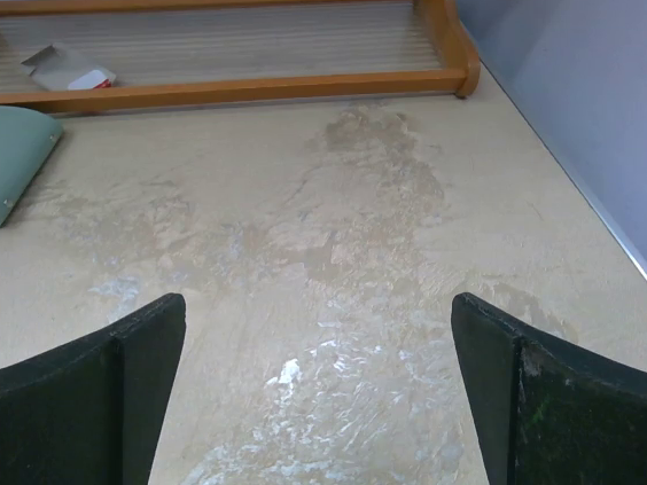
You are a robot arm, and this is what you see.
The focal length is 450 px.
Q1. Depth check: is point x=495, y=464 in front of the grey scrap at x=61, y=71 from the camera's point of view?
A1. yes

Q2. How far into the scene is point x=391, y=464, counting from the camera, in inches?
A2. Around 8.9in.

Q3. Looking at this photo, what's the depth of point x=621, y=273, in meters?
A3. That's 0.303m.

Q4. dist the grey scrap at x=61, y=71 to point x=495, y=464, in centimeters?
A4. That's roughly 44.8cm.

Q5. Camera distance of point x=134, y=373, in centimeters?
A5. About 10.8cm.

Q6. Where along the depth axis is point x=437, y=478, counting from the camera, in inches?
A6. That's 8.8in.

